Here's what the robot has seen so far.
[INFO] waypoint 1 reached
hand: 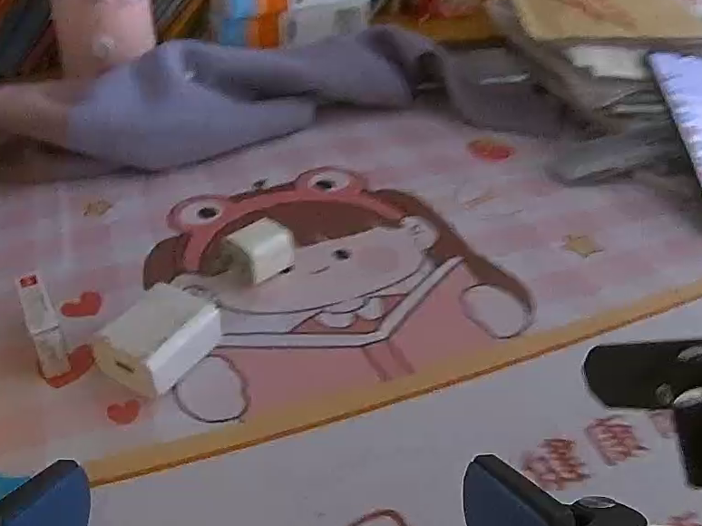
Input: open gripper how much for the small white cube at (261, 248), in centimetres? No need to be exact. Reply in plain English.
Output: Close to 4 cm.
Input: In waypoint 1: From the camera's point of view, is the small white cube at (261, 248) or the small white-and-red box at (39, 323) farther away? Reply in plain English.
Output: It's the small white cube.
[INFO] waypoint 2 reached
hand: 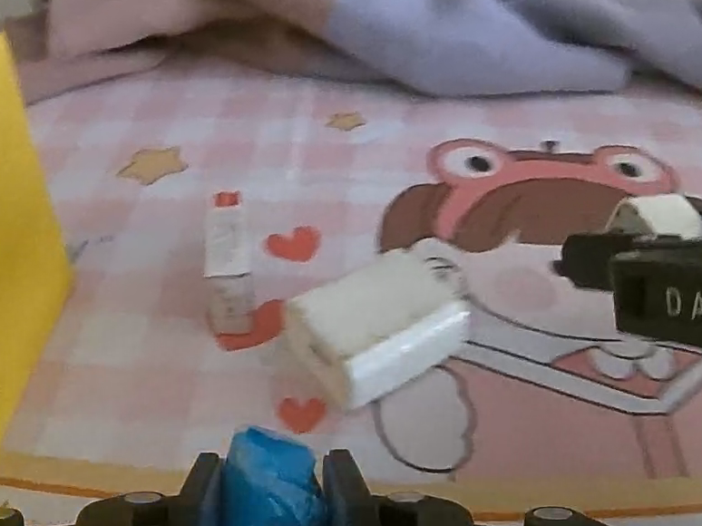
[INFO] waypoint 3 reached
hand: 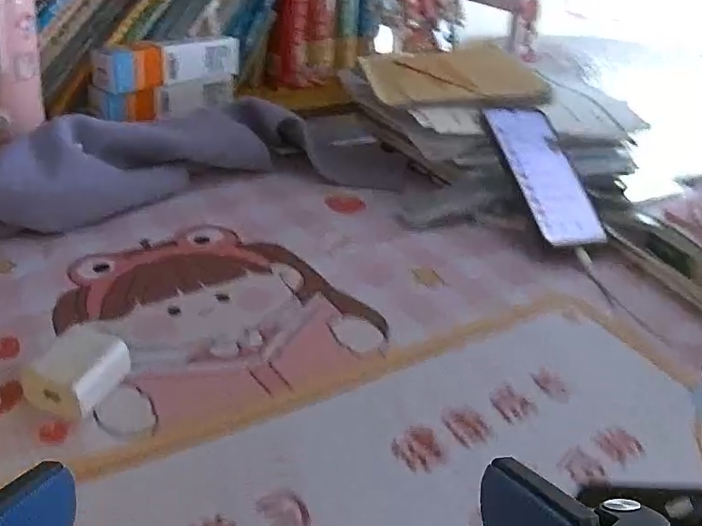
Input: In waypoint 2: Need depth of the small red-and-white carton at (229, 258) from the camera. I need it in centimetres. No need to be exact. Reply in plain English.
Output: 25 cm, roughly.
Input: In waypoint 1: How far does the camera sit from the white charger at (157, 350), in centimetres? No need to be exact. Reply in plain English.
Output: Depth: 31 cm.
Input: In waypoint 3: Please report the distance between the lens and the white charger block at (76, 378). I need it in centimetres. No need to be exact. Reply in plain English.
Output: 35 cm from the camera.
